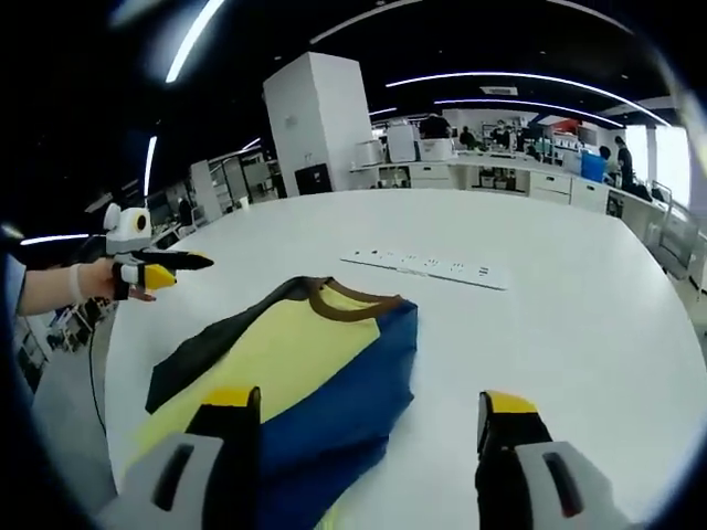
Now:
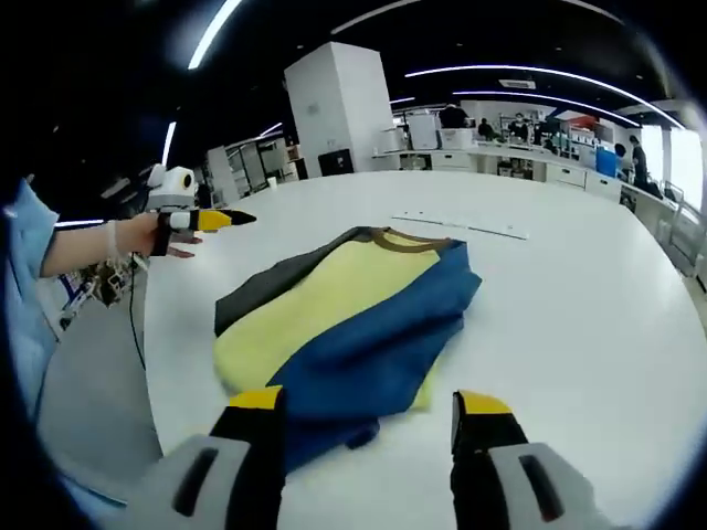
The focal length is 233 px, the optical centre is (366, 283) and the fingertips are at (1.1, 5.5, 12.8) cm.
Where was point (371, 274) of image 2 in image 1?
[303, 349]
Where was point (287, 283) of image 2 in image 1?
[212, 356]
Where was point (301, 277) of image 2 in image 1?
[225, 350]
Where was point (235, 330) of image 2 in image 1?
[165, 412]
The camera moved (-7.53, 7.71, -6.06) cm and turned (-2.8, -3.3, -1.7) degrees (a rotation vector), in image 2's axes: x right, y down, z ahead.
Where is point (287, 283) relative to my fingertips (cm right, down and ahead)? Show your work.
In image 1: (212, 356)
Lens distortion: too large to triangulate
Depth ≈ 31.0 cm
Right of the camera ≈ -10.8 cm
Down from the camera ≈ -0.1 cm
Offset = (right, down, depth) − fingertips = (-10.8, -0.1, 31.0) − (1.1, 5.5, 12.8) = (-11.9, -5.6, 18.2) cm
Is that point where the fingertips would close? no
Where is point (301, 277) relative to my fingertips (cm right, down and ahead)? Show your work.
In image 1: (225, 350)
Lens distortion: too large to triangulate
Depth ≈ 32.6 cm
Right of the camera ≈ -9.3 cm
Down from the camera ≈ -0.9 cm
Offset = (right, down, depth) − fingertips = (-9.3, -0.9, 32.6) − (1.1, 5.5, 12.8) = (-10.4, -6.4, 19.8) cm
Is that point where the fingertips would close? no
